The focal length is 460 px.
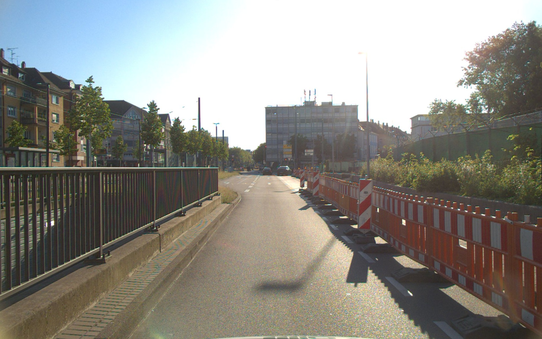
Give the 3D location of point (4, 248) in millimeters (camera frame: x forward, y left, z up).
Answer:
(3235, 1921, -552)

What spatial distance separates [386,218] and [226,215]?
19.6 feet

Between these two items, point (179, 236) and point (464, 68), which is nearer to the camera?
point (179, 236)

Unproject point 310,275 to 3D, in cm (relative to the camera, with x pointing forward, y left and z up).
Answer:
(667, -51, -151)

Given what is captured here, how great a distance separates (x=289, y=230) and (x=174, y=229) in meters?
3.64

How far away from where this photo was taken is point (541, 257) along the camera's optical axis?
3.98m

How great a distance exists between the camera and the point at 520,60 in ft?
191

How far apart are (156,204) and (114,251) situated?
2112 mm

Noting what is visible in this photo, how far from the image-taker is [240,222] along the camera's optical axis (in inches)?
503

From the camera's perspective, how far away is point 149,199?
7.35 m

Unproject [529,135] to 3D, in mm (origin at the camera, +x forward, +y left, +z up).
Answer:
(14743, -8211, 961)

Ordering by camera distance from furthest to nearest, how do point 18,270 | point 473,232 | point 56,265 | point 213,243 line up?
point 213,243
point 473,232
point 56,265
point 18,270

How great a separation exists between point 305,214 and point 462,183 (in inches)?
194

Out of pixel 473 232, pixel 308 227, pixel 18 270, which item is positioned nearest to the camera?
pixel 18 270

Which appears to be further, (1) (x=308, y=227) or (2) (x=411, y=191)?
(2) (x=411, y=191)

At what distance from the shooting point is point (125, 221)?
603cm

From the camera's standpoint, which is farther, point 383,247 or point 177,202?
point 177,202

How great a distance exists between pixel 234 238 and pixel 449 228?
519 centimetres

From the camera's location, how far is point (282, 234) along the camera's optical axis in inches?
421

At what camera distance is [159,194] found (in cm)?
805

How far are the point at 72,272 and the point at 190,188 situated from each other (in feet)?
21.7

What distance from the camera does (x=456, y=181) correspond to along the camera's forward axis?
13959 millimetres

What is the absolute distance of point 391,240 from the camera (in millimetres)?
8389
